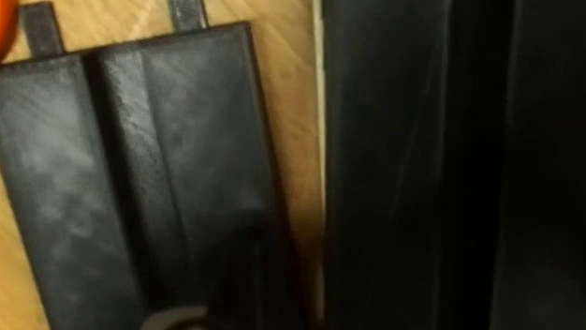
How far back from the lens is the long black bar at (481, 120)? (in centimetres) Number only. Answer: 14.7
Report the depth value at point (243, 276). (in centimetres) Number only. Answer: 13.8
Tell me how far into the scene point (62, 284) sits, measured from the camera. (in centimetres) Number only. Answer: 16.8
